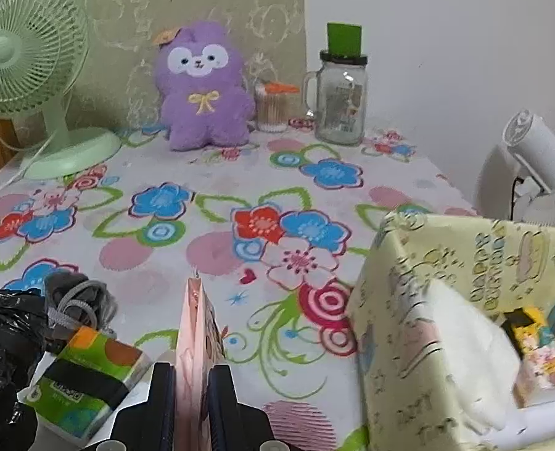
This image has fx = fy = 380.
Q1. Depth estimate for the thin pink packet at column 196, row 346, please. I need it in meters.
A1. About 0.125 meters from the camera.

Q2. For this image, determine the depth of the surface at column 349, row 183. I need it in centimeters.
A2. 47.3 centimeters.

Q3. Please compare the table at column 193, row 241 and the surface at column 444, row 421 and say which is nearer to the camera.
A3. The nearer one is the surface at column 444, row 421.

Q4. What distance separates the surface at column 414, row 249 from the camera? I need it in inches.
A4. 9.0 inches from the camera.

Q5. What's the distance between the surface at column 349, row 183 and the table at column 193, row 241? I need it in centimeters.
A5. 21.7 centimeters or so.

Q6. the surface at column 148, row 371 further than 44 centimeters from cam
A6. No.

